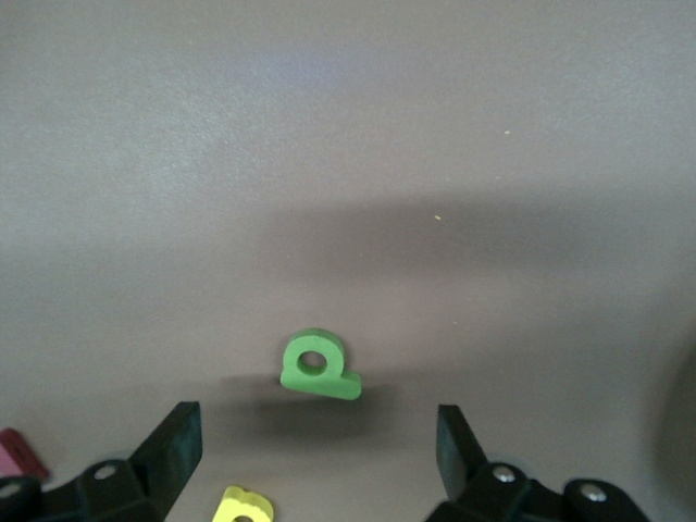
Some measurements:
- Find the depth of pixel (472,250).
A) 0.300 metres
B) 0.164 metres
- B
- How far is pixel (143,72) from me, looking through this camera?
A) 0.246 metres
B) 0.402 metres
C) 0.093 metres
D) 0.151 metres
- D
- please estimate depth for pixel (344,439)
A) 0.180 metres
B) 0.089 metres
- A
- Depth reading at pixel (357,427)?
A) 0.179 metres
B) 0.057 metres
C) 0.101 metres
- A
- Find the real distance, not the image one, between pixel (472,250) and pixel (357,427).
A) 0.018 metres
B) 0.030 metres
C) 0.052 metres
D) 0.089 metres
- D
- Distance from pixel (465,282) to pixel (389,211)?
A) 0.041 metres
B) 0.026 metres
- A
